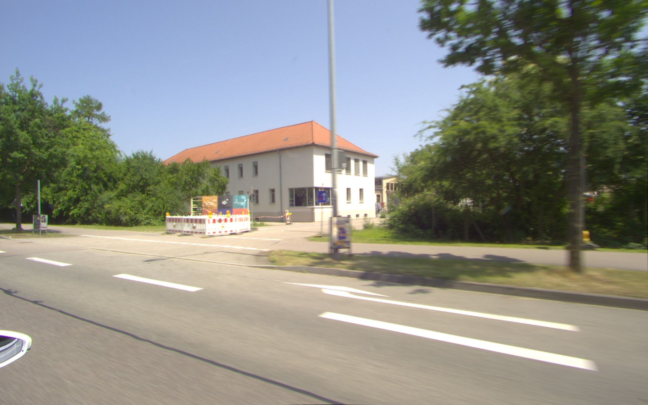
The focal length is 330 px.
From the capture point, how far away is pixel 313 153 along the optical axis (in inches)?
1444

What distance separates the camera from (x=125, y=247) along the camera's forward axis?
45.2 ft

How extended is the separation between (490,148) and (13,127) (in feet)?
82.7

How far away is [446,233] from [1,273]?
16.6 metres

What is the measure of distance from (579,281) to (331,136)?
6526 millimetres

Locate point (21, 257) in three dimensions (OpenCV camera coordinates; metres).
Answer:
(-10.02, 1.56, 10.96)

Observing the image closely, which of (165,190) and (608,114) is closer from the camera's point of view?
(608,114)

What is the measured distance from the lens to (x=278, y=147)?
1592 inches

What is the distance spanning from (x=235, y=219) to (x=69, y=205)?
82.5 feet

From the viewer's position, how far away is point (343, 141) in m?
45.1

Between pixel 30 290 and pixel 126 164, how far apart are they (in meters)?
39.0

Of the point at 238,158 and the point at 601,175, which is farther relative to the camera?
the point at 238,158

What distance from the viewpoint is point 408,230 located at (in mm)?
18963

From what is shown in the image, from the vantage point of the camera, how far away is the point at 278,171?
132ft

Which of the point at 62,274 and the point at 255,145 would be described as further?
the point at 255,145

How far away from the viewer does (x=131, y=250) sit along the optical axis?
12856 mm

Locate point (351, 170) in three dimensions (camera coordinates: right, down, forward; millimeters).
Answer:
(3515, -4692, 42505)

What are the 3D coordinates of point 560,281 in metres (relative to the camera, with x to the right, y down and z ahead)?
(4.58, 1.35, 6.43)

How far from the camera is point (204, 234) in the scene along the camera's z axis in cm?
1954

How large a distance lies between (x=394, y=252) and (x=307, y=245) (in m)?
4.02

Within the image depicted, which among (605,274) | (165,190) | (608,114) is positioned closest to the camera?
(605,274)

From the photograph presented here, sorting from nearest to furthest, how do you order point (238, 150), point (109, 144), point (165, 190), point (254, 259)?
point (254, 259) < point (165, 190) < point (109, 144) < point (238, 150)

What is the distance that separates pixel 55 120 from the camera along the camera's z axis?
896 inches
